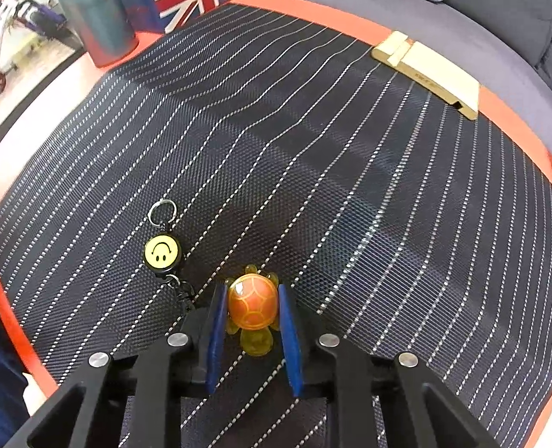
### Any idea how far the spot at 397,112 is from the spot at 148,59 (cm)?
26.0 cm

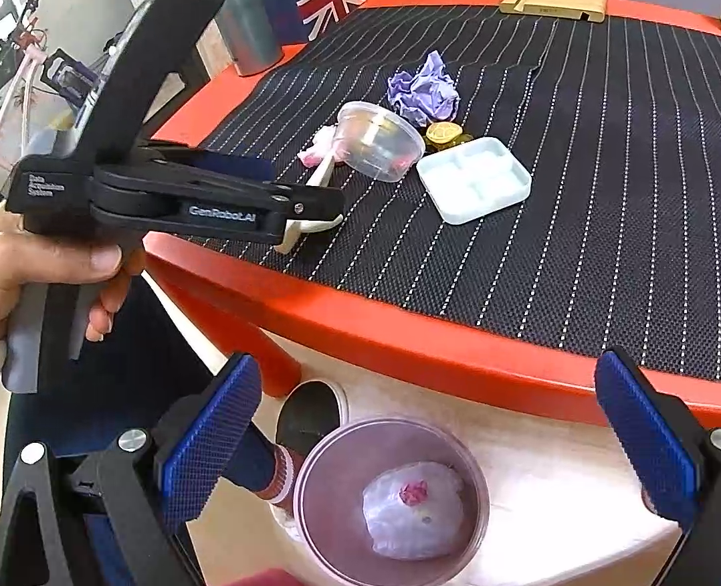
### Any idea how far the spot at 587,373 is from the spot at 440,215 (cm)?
12.3 cm

